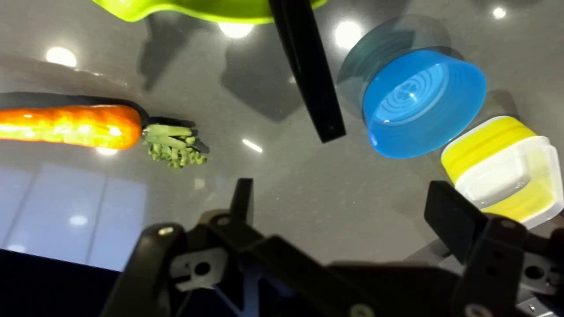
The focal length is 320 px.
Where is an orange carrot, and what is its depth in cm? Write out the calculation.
Location: (102, 126)
Edges: (70, 105), (70, 144)
Span in the image = 144 - 105 = 39 px
Physical span ≈ 3.2 cm
Distance from the camera = focal length × physical span / span in the image = 320 × 3.2 / 39 = 26.3 cm
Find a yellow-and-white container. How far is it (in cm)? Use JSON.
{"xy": [500, 160], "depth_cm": 38.7}
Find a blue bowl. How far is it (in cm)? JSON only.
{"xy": [425, 90], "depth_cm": 36.3}
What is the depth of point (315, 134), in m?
0.383
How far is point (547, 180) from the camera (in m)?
0.466
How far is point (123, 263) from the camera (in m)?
0.505
